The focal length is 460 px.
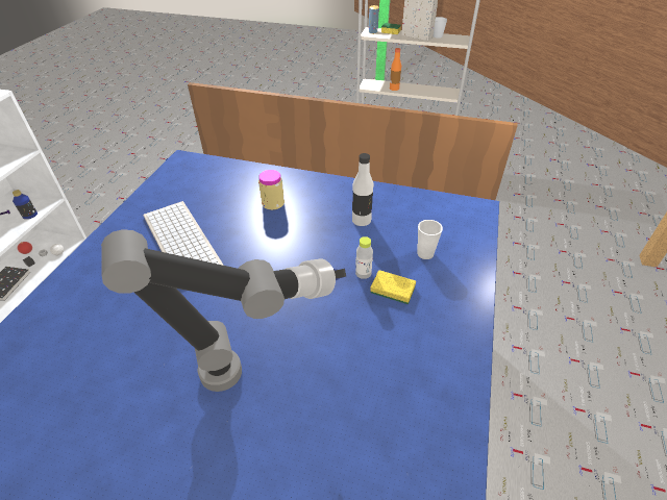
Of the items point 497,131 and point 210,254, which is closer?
point 210,254

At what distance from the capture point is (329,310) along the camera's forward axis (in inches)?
45.87

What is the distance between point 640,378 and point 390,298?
1.509 m

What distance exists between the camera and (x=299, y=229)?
1396 millimetres

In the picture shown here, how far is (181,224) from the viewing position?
1392mm

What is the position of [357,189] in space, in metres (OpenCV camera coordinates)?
(0.071, -0.176, 1.316)

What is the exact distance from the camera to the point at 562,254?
8.414 ft

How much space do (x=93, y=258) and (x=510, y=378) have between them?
1709 millimetres

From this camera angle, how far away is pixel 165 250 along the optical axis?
1313mm

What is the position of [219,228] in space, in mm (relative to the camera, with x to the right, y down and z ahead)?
(-352, -66, 1403)

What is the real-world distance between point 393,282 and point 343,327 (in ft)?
0.608

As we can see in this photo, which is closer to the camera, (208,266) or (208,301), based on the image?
(208,266)

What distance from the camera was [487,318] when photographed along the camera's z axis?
1144mm

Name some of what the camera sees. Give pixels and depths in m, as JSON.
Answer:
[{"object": "keyboard", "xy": [180, 233], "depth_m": 1.362}, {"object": "sponge", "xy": [393, 286], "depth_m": 1.190}, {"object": "jar", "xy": [271, 190], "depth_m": 1.407}, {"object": "bottle", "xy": [364, 258], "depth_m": 1.193}]

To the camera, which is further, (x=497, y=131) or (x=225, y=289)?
(x=497, y=131)

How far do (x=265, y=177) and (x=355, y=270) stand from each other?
420mm

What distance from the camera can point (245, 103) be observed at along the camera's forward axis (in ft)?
5.676

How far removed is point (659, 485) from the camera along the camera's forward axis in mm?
1676
